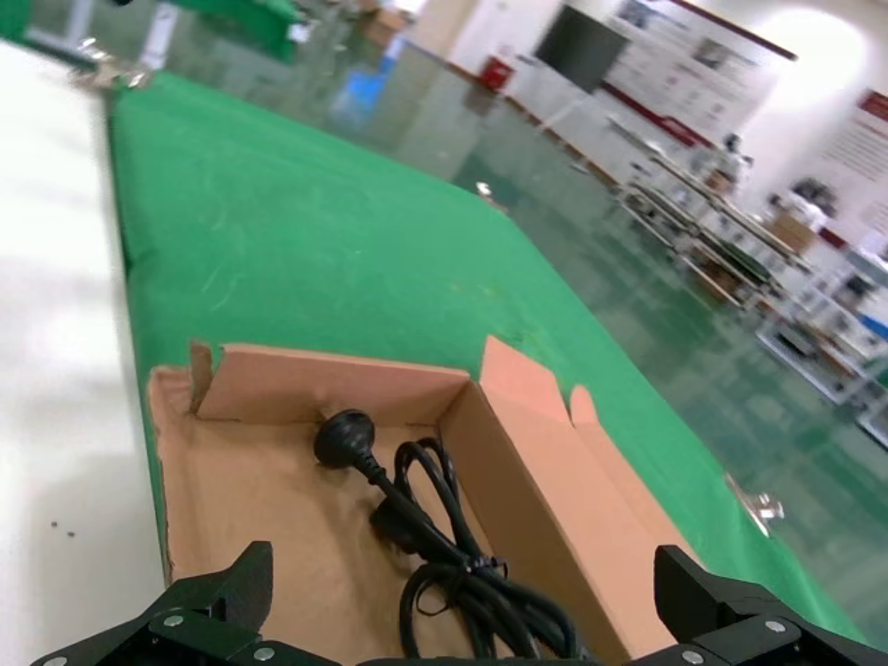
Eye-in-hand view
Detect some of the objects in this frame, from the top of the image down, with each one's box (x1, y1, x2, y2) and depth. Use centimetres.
- white wall poster: [602, 0, 795, 147]; 575.2 cm
- black monitor screen: [536, 7, 627, 93]; 612.7 cm
- open cardboard box: [365, 10, 409, 47]; 502.9 cm
- red box: [479, 56, 515, 92]; 631.5 cm
- white wall poster: [801, 92, 888, 244]; 494.1 cm
- open cardboard box: [767, 211, 819, 253]; 451.1 cm
- open cardboard box: [148, 339, 690, 665]; 33.6 cm
- black power cable: [315, 409, 588, 659]; 25.1 cm

